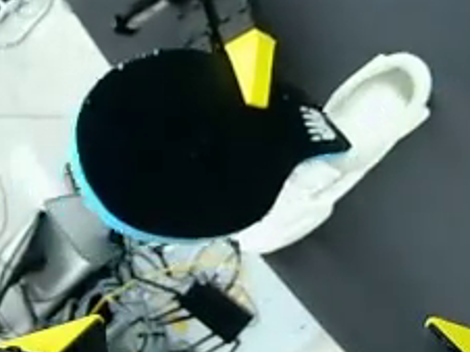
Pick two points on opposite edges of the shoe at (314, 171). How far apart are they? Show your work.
Real size: about 27.7 cm
Edges: (242, 246), (423, 61)
Size in pixels = sqrt((423 - 242)^2 + (246 - 61)^2) = 259 px
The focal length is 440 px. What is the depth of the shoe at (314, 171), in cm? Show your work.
Distance from the camera = focal length * real size / size in pixels = 440 * 27.7 / 259 = 47.1 cm
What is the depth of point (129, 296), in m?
1.219
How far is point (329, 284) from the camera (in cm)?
53.4
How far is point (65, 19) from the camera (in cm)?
139.0
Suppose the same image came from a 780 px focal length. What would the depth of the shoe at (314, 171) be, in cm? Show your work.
Distance from the camera = focal length * real size / size in pixels = 780 * 27.7 / 259 = 83.4 cm
